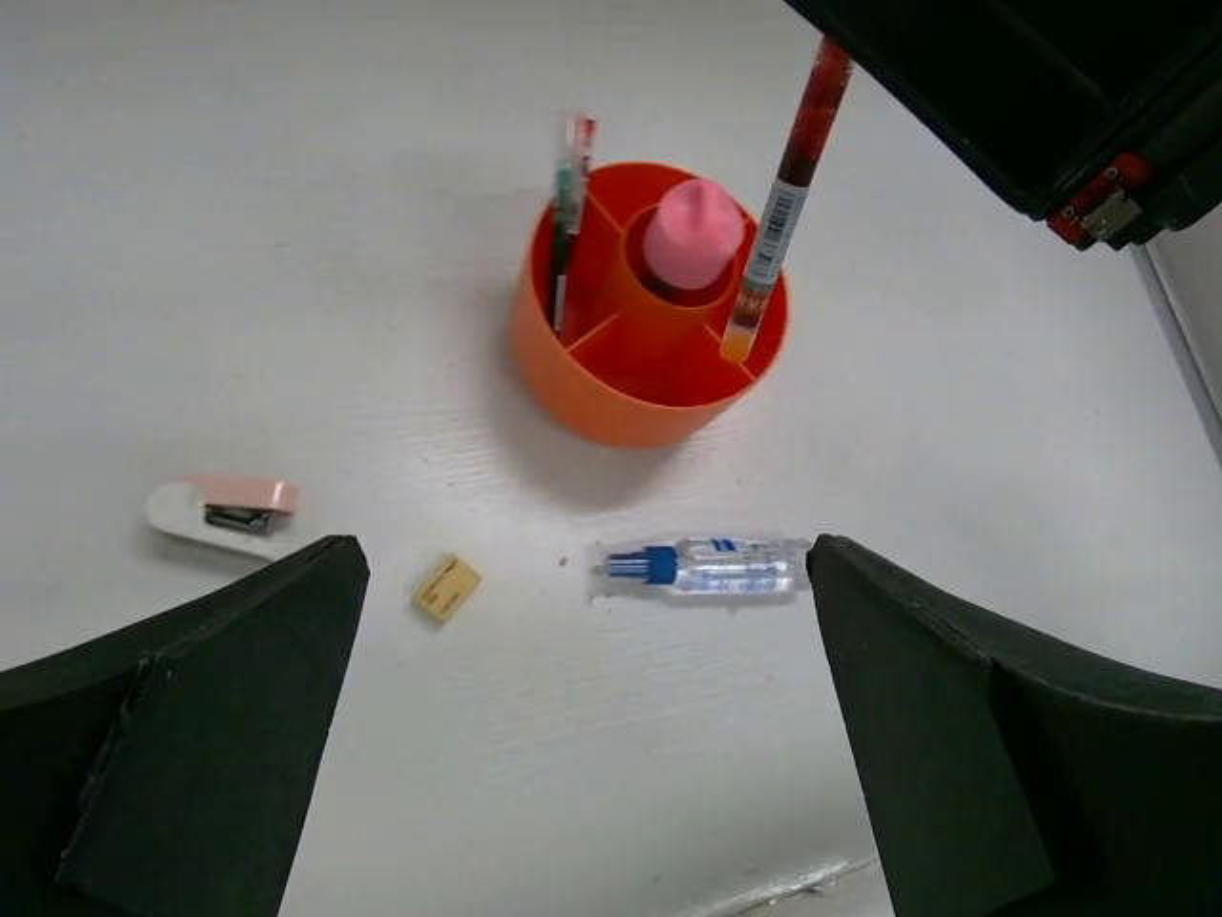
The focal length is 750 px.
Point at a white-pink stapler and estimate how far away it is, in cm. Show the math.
Location: (239, 514)
Edges: (215, 545), (225, 477)
Size in the image = √((225 - 215)² + (545 - 477)²) = 69 px
Physical size ≈ 3.5 cm
Distance = focal length · physical size / size in the image = 750 · 3.5 / 69 = 38.0 cm
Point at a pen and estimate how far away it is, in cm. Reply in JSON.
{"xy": [833, 65], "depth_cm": 18.7}
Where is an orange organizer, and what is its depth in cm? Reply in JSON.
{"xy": [634, 373], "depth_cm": 42.3}
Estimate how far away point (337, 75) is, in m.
0.481
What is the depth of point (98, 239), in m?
0.409
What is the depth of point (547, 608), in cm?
42.1
